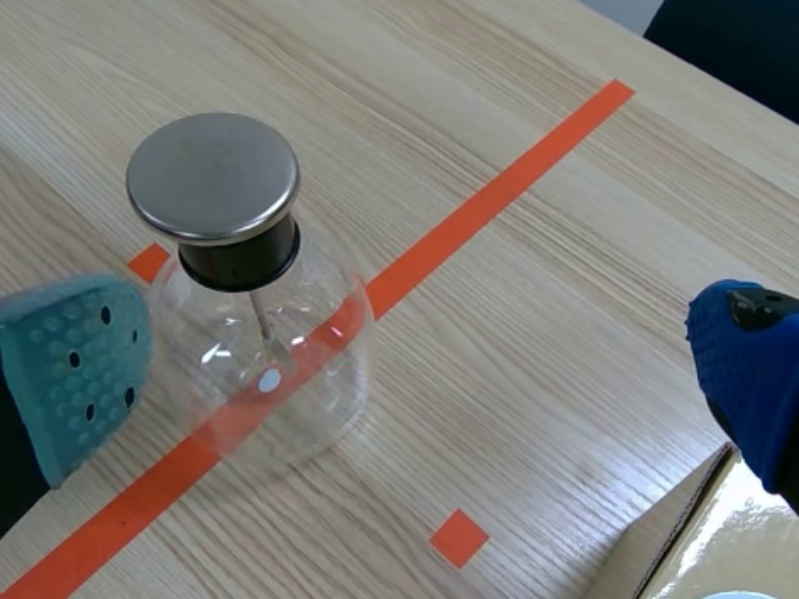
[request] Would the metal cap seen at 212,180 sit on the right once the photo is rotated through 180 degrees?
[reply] yes
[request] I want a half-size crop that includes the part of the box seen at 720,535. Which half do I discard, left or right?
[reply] left
